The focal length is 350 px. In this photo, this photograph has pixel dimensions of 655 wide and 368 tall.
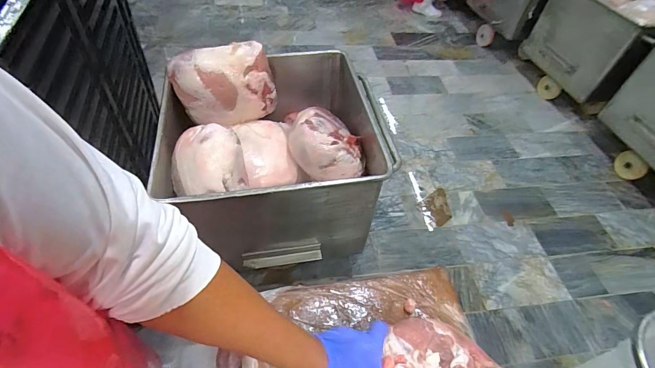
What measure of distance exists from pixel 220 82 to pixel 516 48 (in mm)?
1956

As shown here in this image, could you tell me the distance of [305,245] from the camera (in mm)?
1186

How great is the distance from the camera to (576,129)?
201.4 cm

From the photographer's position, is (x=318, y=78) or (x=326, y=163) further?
(x=318, y=78)

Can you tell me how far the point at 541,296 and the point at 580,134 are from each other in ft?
3.43

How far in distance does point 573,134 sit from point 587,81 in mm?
285

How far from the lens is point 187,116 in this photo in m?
1.23

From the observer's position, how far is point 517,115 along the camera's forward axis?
2050 mm

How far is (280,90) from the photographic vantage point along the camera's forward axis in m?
1.43

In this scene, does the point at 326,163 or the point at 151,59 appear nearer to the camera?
the point at 326,163

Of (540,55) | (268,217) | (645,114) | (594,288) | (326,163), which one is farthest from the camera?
(540,55)

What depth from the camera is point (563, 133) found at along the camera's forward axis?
6.559 feet

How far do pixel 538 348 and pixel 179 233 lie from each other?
1.47 metres

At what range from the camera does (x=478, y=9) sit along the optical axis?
2361 millimetres

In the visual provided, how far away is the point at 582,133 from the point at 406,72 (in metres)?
1.04

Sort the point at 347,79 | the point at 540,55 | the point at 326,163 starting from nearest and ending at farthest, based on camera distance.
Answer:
the point at 326,163 < the point at 347,79 < the point at 540,55

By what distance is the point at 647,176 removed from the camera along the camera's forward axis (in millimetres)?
1767

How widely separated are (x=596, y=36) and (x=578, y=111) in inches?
17.16

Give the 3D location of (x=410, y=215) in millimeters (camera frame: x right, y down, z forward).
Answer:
(387, 149, 1674)

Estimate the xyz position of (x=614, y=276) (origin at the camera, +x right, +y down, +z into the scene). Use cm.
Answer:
(119.9, 38.8, 152.2)

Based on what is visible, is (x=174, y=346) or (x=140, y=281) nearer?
(x=140, y=281)

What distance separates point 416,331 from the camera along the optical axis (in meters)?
0.52

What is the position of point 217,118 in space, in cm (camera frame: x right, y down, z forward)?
(-38.8, -23.1, 122.4)
